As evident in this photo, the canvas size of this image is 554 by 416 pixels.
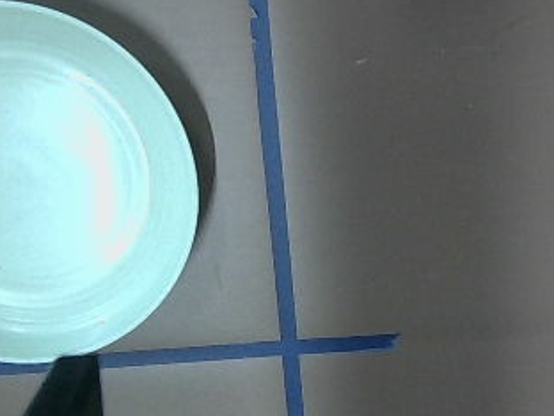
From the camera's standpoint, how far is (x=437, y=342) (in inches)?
19.01

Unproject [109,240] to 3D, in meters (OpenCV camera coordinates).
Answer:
(-0.092, 0.018, 0.461)

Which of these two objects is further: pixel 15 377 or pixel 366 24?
pixel 15 377

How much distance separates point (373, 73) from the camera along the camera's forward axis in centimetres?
43.2

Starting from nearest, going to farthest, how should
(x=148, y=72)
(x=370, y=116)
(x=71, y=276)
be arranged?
(x=148, y=72) < (x=370, y=116) < (x=71, y=276)

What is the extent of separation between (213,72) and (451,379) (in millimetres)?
226

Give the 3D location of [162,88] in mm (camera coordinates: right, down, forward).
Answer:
(-61, -64, 440)

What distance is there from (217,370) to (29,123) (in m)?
0.179

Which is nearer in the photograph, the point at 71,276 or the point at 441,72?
the point at 441,72

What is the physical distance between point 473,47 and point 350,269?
0.139 meters

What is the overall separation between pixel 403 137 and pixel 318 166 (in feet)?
0.158

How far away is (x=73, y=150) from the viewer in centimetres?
44.5

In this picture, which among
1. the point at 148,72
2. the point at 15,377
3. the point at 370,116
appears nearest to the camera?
the point at 148,72

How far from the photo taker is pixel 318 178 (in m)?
0.453

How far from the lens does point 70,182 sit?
451 mm

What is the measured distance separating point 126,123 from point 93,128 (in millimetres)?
19

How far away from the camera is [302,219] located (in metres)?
0.461

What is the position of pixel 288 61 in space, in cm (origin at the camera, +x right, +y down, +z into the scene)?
(0.6, -7.7, 43.2)

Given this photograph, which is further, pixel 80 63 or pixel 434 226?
pixel 434 226

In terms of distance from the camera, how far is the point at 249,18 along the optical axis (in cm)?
42.6

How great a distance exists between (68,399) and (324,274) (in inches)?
13.75

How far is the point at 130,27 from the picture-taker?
1.410 ft

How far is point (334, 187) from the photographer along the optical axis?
45.4cm
